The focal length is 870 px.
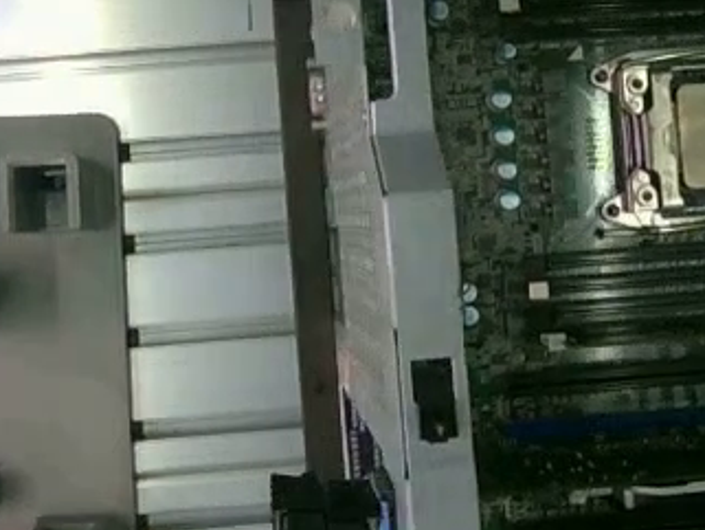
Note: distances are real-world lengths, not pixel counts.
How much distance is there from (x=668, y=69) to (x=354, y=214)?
0.174 m

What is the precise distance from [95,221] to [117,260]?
0.019 m

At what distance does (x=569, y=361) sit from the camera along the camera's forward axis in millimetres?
372

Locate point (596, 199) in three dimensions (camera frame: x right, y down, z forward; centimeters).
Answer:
(10.0, -2.8, 37.0)

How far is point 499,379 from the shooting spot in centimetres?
36.9

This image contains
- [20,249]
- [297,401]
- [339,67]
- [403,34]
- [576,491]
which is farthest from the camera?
[297,401]

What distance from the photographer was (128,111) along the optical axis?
1.196 feet

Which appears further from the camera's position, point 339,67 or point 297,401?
point 297,401

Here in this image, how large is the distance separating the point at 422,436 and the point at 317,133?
16.8 cm

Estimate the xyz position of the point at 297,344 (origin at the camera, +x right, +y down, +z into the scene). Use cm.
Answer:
(-2.3, 3.2, 36.1)

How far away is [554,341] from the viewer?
1.159 feet

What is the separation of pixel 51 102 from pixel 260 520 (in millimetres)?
200

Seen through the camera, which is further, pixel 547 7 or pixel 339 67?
pixel 547 7

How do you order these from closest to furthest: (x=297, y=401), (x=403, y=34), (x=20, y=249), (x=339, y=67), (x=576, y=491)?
(x=403, y=34) → (x=339, y=67) → (x=576, y=491) → (x=20, y=249) → (x=297, y=401)

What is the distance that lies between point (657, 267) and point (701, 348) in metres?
0.038

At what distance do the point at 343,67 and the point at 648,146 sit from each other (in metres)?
0.164

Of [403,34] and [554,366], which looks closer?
[403,34]

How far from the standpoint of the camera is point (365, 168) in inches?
9.27

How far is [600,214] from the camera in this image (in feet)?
1.216

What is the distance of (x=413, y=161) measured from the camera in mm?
216

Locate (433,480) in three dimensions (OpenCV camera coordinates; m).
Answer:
(0.019, 0.050, 0.213)

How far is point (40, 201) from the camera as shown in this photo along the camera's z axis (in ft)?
1.130

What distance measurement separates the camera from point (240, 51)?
0.369 metres
